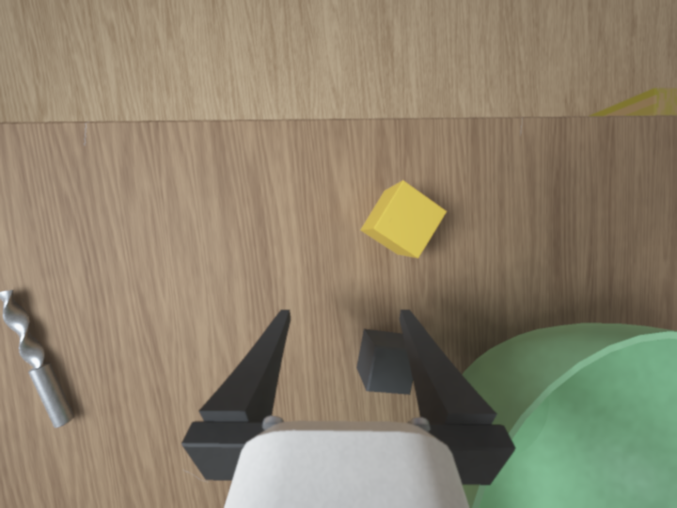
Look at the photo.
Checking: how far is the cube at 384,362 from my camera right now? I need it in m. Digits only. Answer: 0.135
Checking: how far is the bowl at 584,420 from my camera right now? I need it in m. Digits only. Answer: 0.177
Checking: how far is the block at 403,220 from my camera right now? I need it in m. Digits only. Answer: 0.128
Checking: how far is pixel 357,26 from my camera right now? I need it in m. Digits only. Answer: 0.923
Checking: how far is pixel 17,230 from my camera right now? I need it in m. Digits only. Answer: 0.127
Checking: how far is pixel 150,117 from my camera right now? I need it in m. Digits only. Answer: 0.838
